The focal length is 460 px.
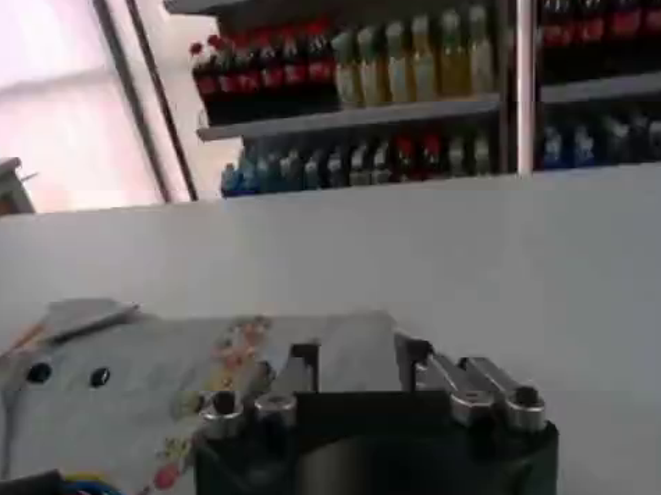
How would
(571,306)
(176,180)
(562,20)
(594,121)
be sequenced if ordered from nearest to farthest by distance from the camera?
(571,306) → (562,20) → (594,121) → (176,180)

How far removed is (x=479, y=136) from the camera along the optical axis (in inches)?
53.11

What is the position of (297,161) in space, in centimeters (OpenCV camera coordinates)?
(-10.4, -26.9, 146.6)

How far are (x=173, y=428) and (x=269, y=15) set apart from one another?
1566mm

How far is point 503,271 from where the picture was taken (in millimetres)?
363

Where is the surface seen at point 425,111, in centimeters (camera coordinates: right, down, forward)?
(25.4, -36.2, 122.9)

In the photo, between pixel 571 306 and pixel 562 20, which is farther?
pixel 562 20

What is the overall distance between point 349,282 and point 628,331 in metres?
0.205

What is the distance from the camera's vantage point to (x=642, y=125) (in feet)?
3.794

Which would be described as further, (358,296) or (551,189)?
(551,189)

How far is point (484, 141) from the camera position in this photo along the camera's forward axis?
1.327 m

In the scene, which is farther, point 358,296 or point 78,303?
point 78,303

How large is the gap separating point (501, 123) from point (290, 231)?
0.888 meters

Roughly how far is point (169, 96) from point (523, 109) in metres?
1.636

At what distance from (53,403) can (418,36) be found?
3.802ft

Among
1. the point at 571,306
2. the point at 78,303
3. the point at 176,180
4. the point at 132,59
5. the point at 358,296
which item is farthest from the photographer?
the point at 176,180

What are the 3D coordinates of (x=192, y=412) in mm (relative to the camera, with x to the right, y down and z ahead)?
(-85, 102, 288)

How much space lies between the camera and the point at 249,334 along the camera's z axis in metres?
0.350

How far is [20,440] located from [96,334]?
0.099 m

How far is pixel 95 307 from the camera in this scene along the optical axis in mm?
407

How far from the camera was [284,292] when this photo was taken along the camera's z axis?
396 mm

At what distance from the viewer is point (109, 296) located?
45.0cm

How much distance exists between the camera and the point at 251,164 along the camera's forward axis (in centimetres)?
152.7
